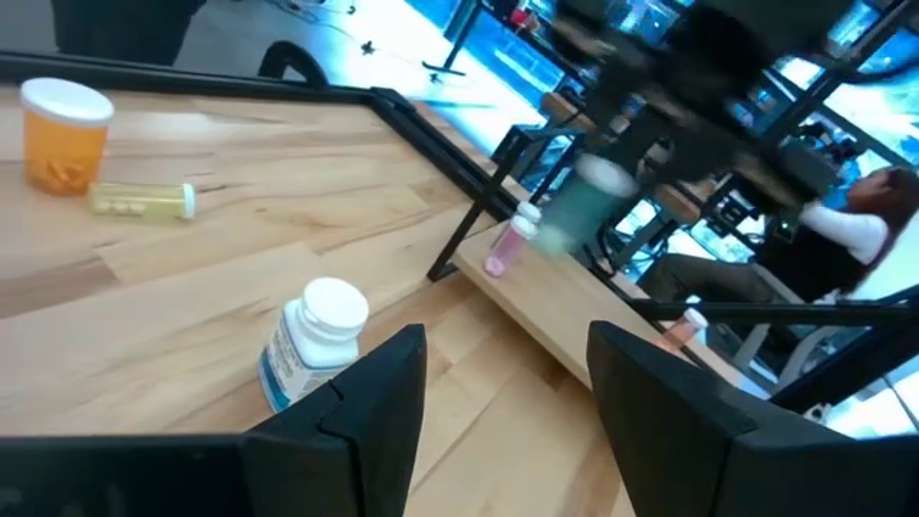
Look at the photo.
The white-capped bottle at column 310, row 351 is where the pink bottle at column 503, row 256 needs to go. Does it have to move closer to the camera or farther from the camera?

Closer.

Would 50 cm of travel straight ahead put the fingertips further forward than the white cap at column 65, row 101?

Yes.

With the pink bottle at column 503, row 256 as the fixed target, is the white-capped bottle at column 310, row 351 moved down or up in the image?

Up.

Going by the photo, to move the pink bottle at column 503, row 256 to where the white cap at column 65, row 101 is, would you go right or left?

Left.

Which horizontal direction in the frame leads the white cap at column 65, row 101 to the white-capped bottle at column 310, row 351?

Right.

In the frame, which way do you look from the white cap at column 65, row 101 to find the pink bottle at column 503, row 256: down or up?

Down.

